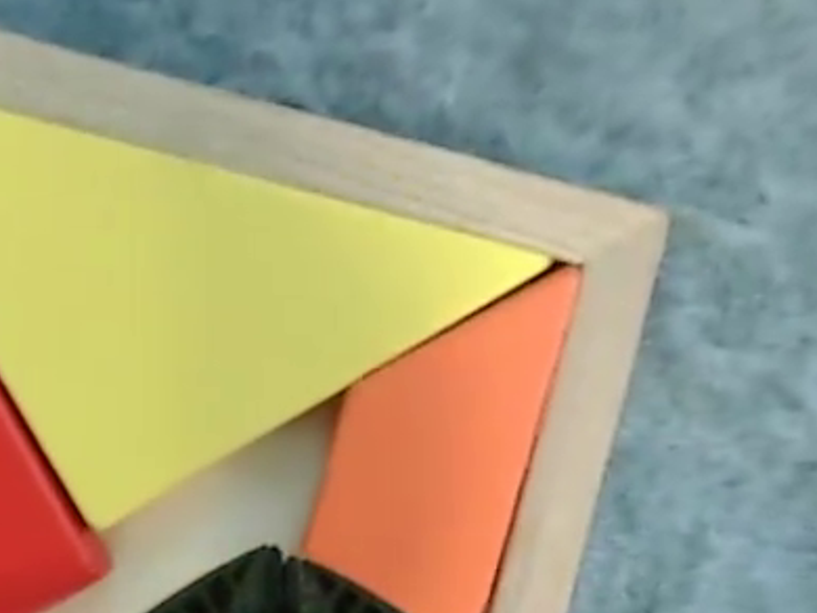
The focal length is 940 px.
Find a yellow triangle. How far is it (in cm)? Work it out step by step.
Pixel: (164, 306)
Edges: (94, 523), (190, 161)
Size in pixels = sqrt((190 - 94)**2 + (523 - 161)**2) = 375 px
True size ~ 4.4 cm
Depth = focal length * true size / size in pixels = 940 * 4.4 / 375 = 11.0 cm
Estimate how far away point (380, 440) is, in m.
0.112
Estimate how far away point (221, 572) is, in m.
0.112
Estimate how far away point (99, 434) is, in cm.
11.2
